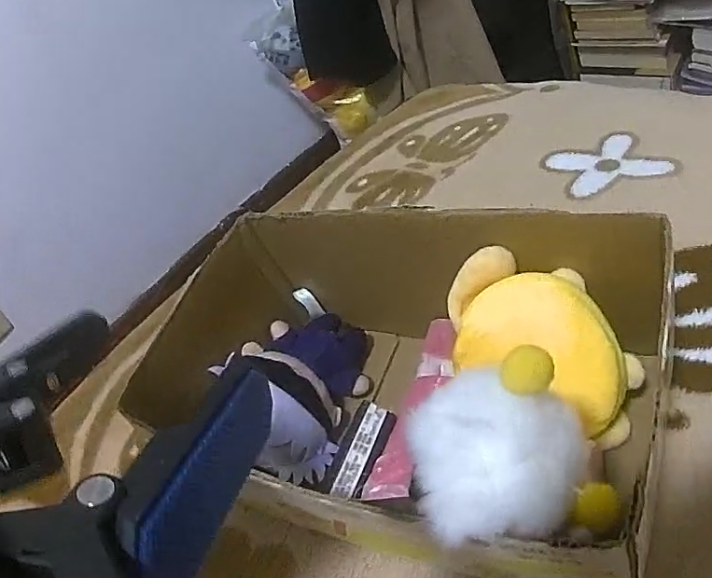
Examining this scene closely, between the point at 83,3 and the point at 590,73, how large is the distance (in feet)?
3.600

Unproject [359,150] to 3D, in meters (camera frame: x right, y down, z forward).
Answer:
(0.002, -0.155, 0.637)

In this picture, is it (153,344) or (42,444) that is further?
(153,344)

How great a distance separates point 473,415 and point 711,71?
109.5 cm

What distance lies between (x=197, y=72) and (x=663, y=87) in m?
1.019

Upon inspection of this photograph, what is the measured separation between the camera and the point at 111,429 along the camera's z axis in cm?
45.3

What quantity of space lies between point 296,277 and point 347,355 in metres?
0.061

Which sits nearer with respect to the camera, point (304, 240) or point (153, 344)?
point (153, 344)

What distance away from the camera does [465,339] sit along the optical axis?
26.8cm

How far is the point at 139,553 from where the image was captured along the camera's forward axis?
0.247 feet

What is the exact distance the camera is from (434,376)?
1.016ft

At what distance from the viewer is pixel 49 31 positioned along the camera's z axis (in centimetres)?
96.5

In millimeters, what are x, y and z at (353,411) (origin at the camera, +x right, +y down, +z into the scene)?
(-4, 75, 350)

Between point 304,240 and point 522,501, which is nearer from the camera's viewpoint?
point 522,501

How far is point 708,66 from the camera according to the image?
3.002 ft

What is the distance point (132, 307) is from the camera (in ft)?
4.224

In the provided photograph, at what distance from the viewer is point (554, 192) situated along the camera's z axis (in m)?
0.429

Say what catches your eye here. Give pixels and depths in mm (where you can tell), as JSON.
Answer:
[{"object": "box", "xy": [457, 231], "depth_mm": 278}, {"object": "yellow plush", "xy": [541, 334]}, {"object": "white fluffy toy", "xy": [495, 464], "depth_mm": 164}, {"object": "purple doll", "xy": [308, 362], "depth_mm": 349}]
